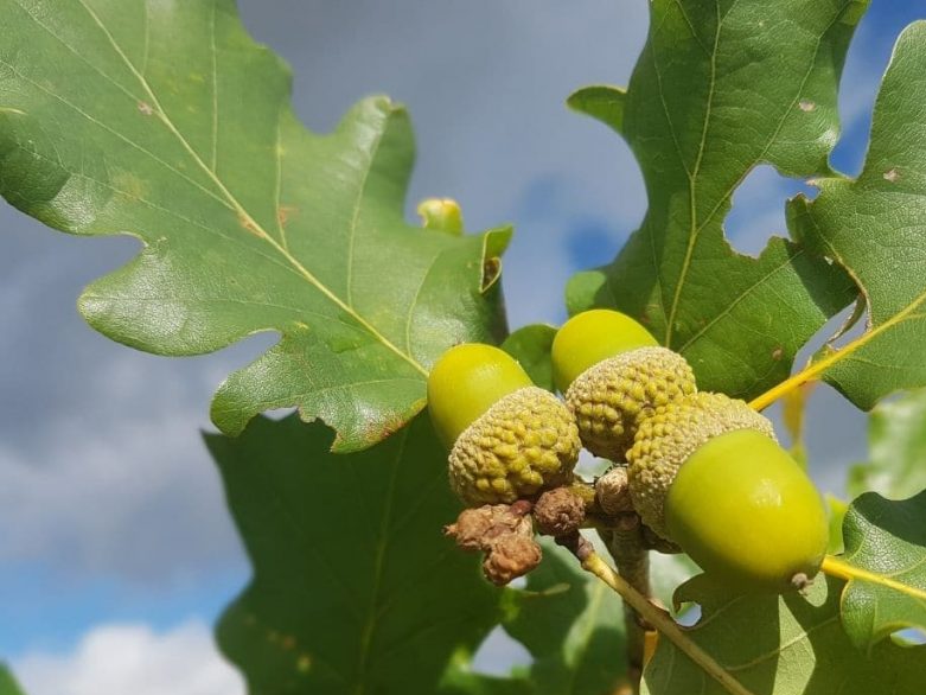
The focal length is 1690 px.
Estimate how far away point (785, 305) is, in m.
0.194
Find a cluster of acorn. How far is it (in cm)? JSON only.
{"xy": [636, 426], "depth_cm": 18.4}
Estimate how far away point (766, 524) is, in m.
0.164
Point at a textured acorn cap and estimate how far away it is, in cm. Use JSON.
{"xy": [679, 445], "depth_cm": 17.5}
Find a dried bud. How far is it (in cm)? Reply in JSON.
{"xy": [498, 541], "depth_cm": 17.7}
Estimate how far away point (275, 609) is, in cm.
26.0
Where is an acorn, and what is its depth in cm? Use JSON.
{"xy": [727, 492], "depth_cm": 16.5}
